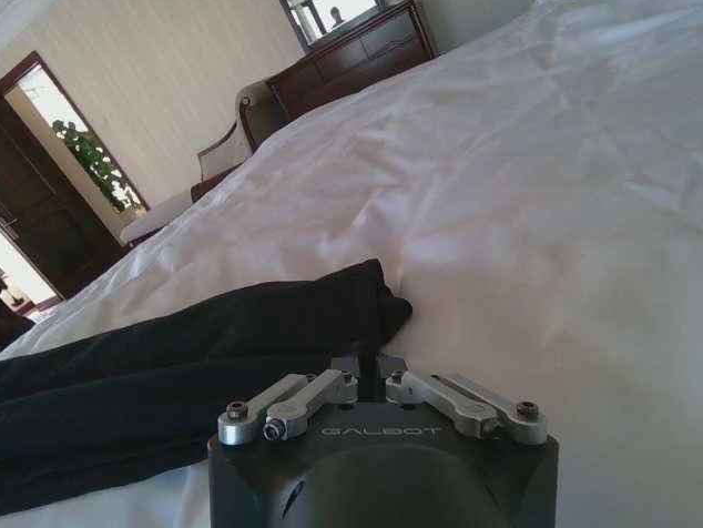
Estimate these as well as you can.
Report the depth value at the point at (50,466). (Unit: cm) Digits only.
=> 27
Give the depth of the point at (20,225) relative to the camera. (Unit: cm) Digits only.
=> 430
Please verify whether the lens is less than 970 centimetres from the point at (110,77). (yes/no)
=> Yes
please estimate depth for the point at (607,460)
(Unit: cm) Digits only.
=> 15
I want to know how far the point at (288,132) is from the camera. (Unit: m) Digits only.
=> 1.44
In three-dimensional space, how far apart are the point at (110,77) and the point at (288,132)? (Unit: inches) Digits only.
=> 137
